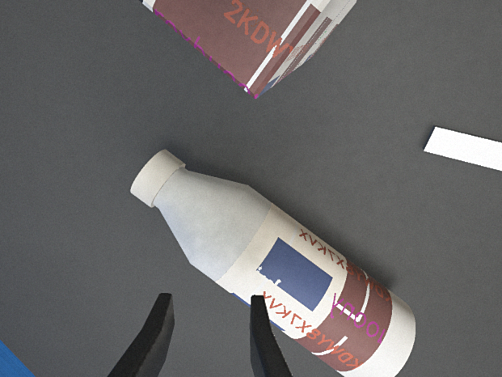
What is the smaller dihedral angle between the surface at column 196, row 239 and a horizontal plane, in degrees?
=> 24°
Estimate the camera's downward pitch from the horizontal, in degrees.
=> 59°
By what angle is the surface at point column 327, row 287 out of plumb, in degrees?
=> 38°
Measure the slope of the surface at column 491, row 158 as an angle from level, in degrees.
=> 0°
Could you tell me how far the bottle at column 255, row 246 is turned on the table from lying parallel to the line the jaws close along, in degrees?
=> 32°
